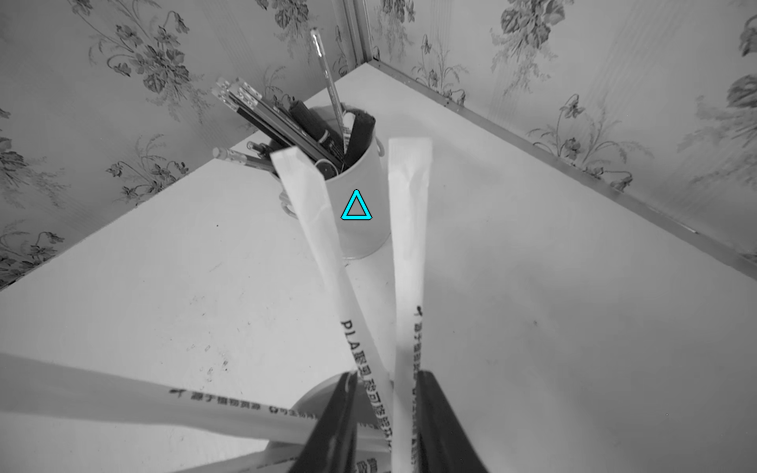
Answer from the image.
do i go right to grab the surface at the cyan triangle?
Nope
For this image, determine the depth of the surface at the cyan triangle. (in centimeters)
~22.6 centimetres
